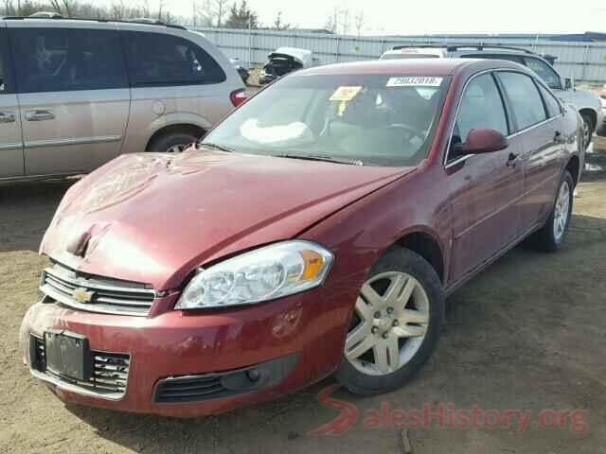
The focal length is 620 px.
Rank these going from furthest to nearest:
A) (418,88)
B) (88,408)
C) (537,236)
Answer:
(537,236)
(418,88)
(88,408)

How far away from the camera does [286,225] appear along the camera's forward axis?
2.55m

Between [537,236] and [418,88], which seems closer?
[418,88]

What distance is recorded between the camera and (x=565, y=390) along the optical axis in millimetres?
3064

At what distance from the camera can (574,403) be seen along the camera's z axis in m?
2.95

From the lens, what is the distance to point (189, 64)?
22.4ft

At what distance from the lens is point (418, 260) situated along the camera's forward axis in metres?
3.02

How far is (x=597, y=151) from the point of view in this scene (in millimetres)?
11578

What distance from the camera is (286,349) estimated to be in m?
2.42

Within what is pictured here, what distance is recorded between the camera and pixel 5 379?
10.1ft

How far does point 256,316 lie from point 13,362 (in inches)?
65.5

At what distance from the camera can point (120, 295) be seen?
2.44 m

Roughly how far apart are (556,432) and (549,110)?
9.97ft

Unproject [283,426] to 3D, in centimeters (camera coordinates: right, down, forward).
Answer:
(-9, 88, 274)

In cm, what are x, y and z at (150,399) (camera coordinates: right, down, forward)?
(-59, 67, 238)

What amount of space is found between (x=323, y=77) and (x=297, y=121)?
45cm

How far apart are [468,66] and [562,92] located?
6.82 metres

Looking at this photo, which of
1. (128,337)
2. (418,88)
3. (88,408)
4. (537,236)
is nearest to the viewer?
(128,337)

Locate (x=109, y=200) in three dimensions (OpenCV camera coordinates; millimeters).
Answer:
(-931, -125, 2973)

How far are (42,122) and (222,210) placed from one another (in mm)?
4053

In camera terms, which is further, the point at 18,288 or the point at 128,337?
the point at 18,288

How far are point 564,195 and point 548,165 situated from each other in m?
0.78

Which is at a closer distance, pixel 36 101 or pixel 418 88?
pixel 418 88
